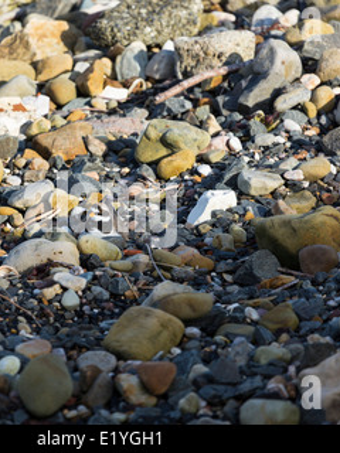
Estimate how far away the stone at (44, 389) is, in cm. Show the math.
Edge pixels: (45, 354), (44, 417)
True size ~ 22.7 cm
Size in the image = sqrt((45 - 44)**2 + (417 - 354)**2) = 63 px
Focal length ~ 690 px
Distance from the camera = focal length * true size / size in the image = 690 * 22.7 / 63 = 248.6 cm
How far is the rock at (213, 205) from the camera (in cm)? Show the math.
Edge pixels: (186, 220), (236, 193)
True size ~ 35.6 cm
Size in the image = sqrt((236 - 186)**2 + (220 - 193)**2) = 57 px
Distance from the camera = focal length * true size / size in the image = 690 * 35.6 / 57 = 430.9 cm
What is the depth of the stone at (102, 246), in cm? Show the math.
Edge pixels: (77, 240), (122, 257)
True size ~ 26.7 cm
Size in the image = sqrt((122 - 77)**2 + (257 - 240)**2) = 48 px
Distance from the camera = focal length * true size / size in the image = 690 * 26.7 / 48 = 383.8 cm
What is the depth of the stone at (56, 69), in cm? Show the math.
Edge pixels: (35, 74), (72, 58)
True size ~ 37.0 cm
Size in the image = sqrt((72 - 35)**2 + (74 - 58)**2) = 40 px
Distance from the camera = focal length * true size / size in the image = 690 * 37.0 / 40 = 638.2 cm
